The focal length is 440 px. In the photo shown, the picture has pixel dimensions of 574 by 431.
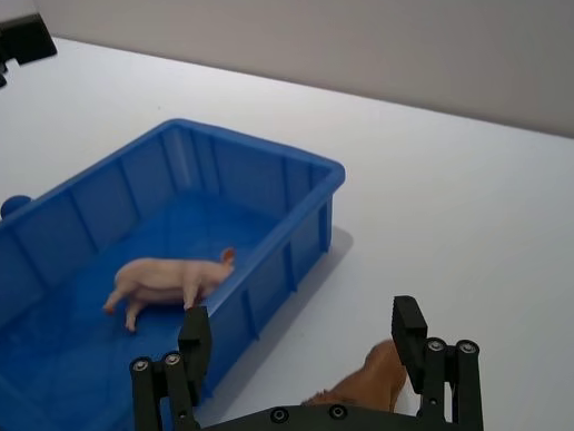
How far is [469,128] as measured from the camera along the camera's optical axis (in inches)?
19.16

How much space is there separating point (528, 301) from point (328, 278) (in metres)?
0.14

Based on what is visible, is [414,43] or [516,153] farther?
[414,43]

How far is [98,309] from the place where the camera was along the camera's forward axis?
32.1cm

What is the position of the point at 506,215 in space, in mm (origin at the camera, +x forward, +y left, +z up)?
(380, -192, 0)

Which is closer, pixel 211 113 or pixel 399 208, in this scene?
pixel 399 208

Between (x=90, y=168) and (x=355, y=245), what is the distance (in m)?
0.22

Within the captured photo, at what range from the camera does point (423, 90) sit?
1.733 feet

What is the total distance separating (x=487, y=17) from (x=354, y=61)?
0.538 ft

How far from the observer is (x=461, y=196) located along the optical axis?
1.324 ft

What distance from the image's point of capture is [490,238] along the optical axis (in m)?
0.36

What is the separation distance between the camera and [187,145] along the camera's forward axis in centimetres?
39.4

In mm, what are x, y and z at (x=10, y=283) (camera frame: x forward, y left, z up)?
(304, 192, -47)

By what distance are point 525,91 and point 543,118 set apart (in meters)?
0.04

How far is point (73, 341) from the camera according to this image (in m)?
0.30

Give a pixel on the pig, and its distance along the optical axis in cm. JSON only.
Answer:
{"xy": [162, 276], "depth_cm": 30.9}

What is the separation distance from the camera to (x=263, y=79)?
0.62m

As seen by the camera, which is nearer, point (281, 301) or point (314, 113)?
point (281, 301)
